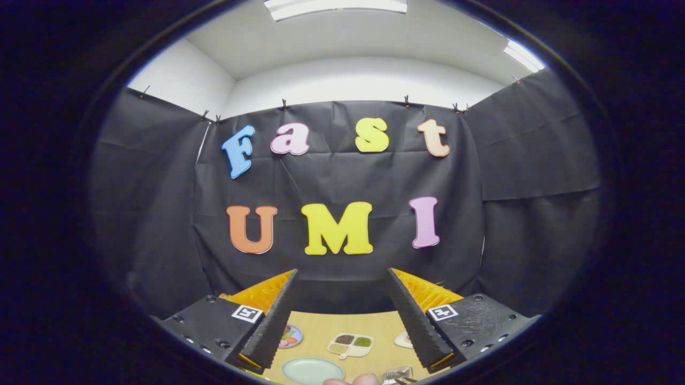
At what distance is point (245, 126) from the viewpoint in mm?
835

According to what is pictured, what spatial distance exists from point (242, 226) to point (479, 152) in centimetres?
146.6

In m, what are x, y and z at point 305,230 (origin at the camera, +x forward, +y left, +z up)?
(0.804, 0.201, -0.190)

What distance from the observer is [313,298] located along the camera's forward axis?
767mm

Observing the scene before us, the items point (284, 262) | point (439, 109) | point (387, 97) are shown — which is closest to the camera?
point (284, 262)

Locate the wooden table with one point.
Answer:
(320, 326)

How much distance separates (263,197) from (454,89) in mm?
1716

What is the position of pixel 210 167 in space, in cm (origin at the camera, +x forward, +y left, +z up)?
(79.8, 84.7, 20.5)

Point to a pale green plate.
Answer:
(312, 369)

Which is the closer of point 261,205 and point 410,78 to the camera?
point 261,205

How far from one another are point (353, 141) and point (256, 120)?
61.9cm

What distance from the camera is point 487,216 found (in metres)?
0.766

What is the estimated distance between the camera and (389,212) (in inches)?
32.54

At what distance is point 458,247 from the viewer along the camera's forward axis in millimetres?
799

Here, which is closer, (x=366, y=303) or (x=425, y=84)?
(x=366, y=303)

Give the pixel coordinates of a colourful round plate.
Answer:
[292,337]

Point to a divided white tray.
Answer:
[351, 345]

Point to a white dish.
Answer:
[402,339]

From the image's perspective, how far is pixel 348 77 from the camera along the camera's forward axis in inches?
38.83

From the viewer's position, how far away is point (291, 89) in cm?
99.9

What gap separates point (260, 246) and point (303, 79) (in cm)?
136.7

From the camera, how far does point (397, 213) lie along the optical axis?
2.713 feet

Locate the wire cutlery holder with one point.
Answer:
[397, 374]
